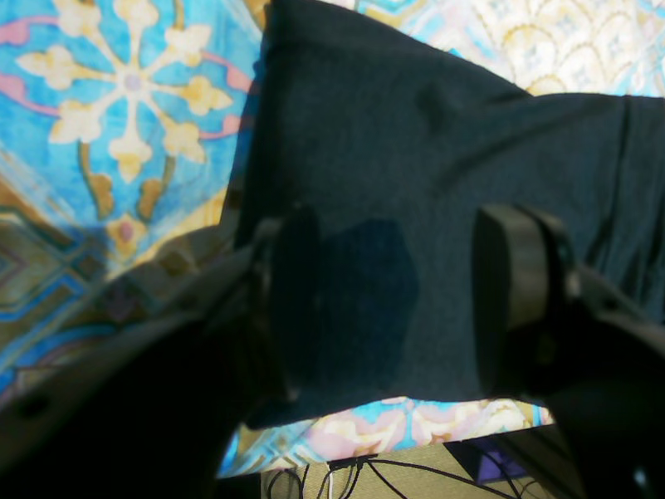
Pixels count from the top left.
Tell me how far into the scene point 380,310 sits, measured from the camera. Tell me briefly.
The camera sees point 380,310 at a depth of 18.1 cm.
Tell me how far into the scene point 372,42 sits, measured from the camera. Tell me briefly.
The camera sees point 372,42 at a depth of 17.5 cm.
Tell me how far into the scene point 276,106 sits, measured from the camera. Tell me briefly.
The camera sees point 276,106 at a depth of 17.2 cm.
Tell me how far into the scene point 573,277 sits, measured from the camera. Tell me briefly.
The camera sees point 573,277 at a depth of 7.7 cm.
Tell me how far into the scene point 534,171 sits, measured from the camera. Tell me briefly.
The camera sees point 534,171 at a depth of 19.1 cm.
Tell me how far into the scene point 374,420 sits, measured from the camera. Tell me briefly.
The camera sees point 374,420 at a depth of 21.3 cm.
